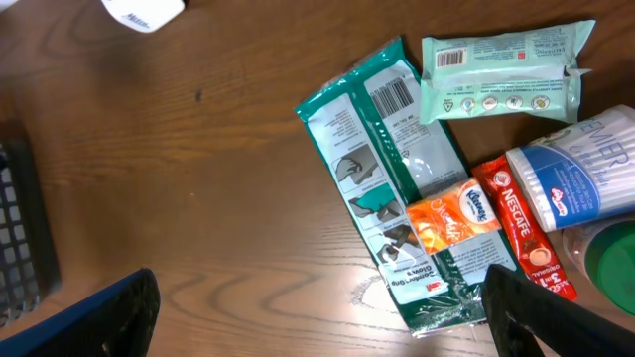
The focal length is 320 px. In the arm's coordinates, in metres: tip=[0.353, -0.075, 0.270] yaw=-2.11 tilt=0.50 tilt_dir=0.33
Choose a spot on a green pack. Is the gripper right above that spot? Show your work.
Green pack: at (397, 188)
Spot straight below the gripper: (413, 183)
Offset right in the image ≈ -0.016 m
Offset up in the image ≈ -0.008 m
Image right, in the arm's axes = (cos(yaw), sin(yaw)) = (cos(-2.11), sin(-2.11)) = (-0.513, -0.858)
Image up, in the arm's axes = (-sin(yaw), cos(yaw)) = (0.858, -0.513)
Move = offset right × image right + offset up × image up = -0.016 × (-0.513, -0.858) + (-0.008) × (0.858, -0.513) = (0.001, 0.018) m
New position = tip + move = (0.353, -0.075) + (0.001, 0.018) = (0.354, -0.057) m
Length of the move = √(0.001² + 0.018²) = 0.018 m
Lined up (within 0.02 m)? 0.018 < 0.02, so yes
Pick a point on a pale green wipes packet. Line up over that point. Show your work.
Pale green wipes packet: at (501, 79)
Spot straight below the gripper: (413, 183)
Offset right in the image ≈ 0.074 m
Offset up in the image ≈ 0.099 m
Image right, in the arm's axes = (cos(yaw), sin(yaw)) = (cos(-2.11), sin(-2.11)) = (-0.513, -0.858)
Image up, in the arm's axes = (-sin(yaw), cos(yaw)) = (0.858, -0.513)
Move = offset right × image right + offset up × image up = 0.074 × (-0.513, -0.858) + 0.099 × (0.858, -0.513) = (0.047, -0.114) m
New position = tip + move = (0.353, -0.075) + (0.047, -0.114) = (0.400, -0.189) m
Length of the move = √(0.047² + (-0.114)²) = 0.123 m
Lined up already (within 0.02 m)? 0.123 ≥ 0.02, so no
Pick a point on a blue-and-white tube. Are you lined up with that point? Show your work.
Blue-and-white tube: at (580, 178)
Spot straight below the gripper: (413, 183)
Offset right in the image ≈ 0.123 m
Offset up in the image ≈ 0.018 m
Image right, in the arm's axes = (cos(yaw), sin(yaw)) = (cos(-2.11), sin(-2.11)) = (-0.513, -0.858)
Image up, in the arm's axes = (-sin(yaw), cos(yaw)) = (0.858, -0.513)
Move = offset right × image right + offset up × image up = 0.123 × (-0.513, -0.858) + 0.018 × (0.858, -0.513) = (-0.048, -0.115) m
New position = tip + move = (0.353, -0.075) + (-0.048, -0.115) = (0.305, -0.190) m
Length of the move = √((-0.048)² + (-0.115)²) = 0.125 m
Lined up (within 0.02 m)? 0.125 ≥ 0.02, so no
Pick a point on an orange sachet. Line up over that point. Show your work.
Orange sachet: at (451, 212)
Spot straight below the gripper: (413, 183)
Offset right in the image ≈ 0.038 m
Offset up in the image ≈ -0.023 m
Image right, in the arm's axes = (cos(yaw), sin(yaw)) = (cos(-2.11), sin(-2.11)) = (-0.513, -0.858)
Image up, in the arm's axes = (-sin(yaw), cos(yaw)) = (0.858, -0.513)
Move = offset right × image right + offset up × image up = 0.038 × (-0.513, -0.858) + (-0.023) × (0.858, -0.513) = (-0.039, -0.021) m
New position = tip + move = (0.353, -0.075) + (-0.039, -0.021) = (0.314, -0.096) m
Length of the move = √((-0.039)² + (-0.021)²) = 0.044 m
Lined up already (within 0.02 m)? 0.044 ≥ 0.02, so no
